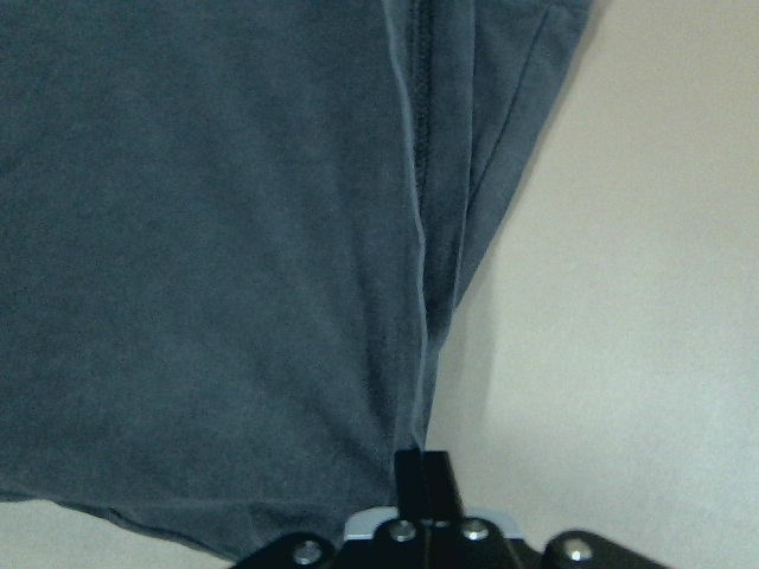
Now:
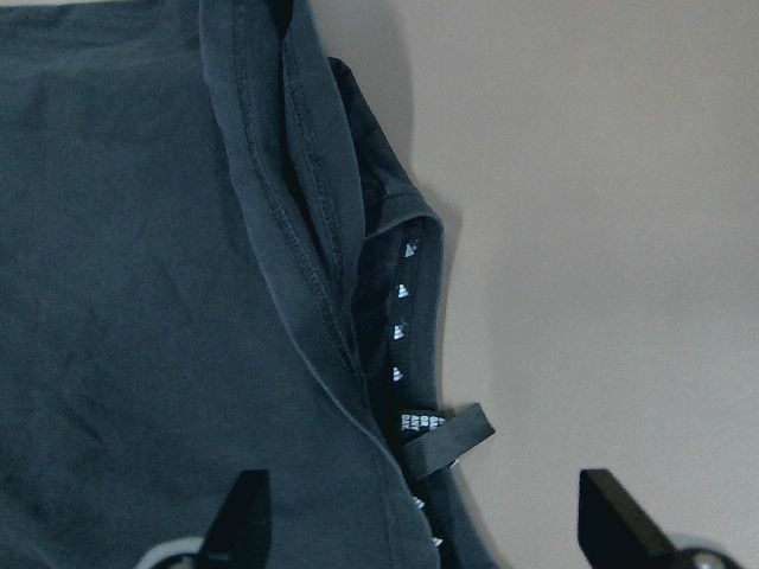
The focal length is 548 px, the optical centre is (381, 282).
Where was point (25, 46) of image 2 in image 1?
out of view
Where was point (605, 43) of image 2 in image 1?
out of view
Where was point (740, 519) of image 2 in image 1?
out of view
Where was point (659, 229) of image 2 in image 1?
out of view
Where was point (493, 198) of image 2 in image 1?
out of view
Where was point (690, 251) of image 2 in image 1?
out of view
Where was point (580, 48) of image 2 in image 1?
out of view
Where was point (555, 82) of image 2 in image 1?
out of view
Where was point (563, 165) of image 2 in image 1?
out of view
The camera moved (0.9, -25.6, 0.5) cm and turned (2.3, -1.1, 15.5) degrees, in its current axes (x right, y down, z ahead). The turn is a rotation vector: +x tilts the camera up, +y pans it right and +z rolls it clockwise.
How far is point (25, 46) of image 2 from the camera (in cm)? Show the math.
In image 1: out of view, so can't triangulate
Estimated depth: about 34.2 cm
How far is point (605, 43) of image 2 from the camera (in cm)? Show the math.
In image 1: out of view, so can't triangulate
Estimated depth: about 31.5 cm
